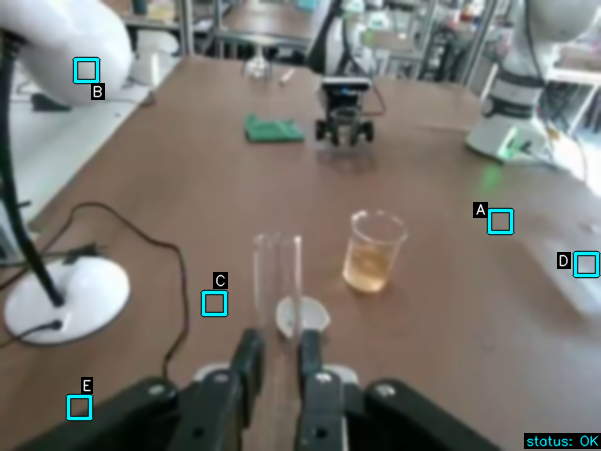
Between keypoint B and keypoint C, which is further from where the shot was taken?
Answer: Keypoint C.
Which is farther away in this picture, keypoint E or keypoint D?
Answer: Keypoint D.
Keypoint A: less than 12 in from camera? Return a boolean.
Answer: False
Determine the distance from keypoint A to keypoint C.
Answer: 23.1 in.
